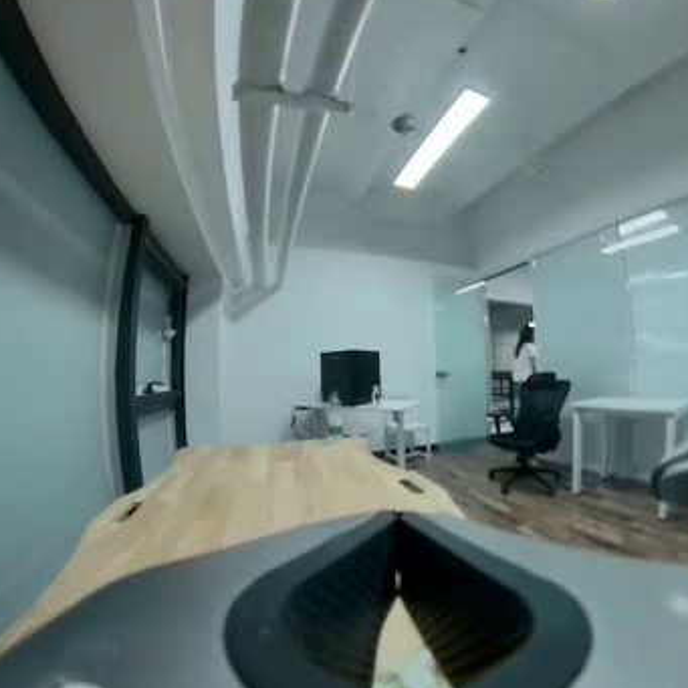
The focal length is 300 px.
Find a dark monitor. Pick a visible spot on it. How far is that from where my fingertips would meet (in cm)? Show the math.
Where the fingertips would meet: at (412, 504), depth ≈ 11.0 cm
Dark monitor: at (350, 374), depth ≈ 260.8 cm
Forward = object depth - fingertip depth = 260.8 - 11.0 = 249.8 cm
Right of the fingertips ≈ -36.9 cm
Down from the fingertips ≈ 3.3 cm
Straight-line distance = √(forward² + right² + down²) = √(249.8² + (-36.9)² + 3.3²) = 252.5 cm
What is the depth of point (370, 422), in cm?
345.7
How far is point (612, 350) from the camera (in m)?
2.60
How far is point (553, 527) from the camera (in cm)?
179.0
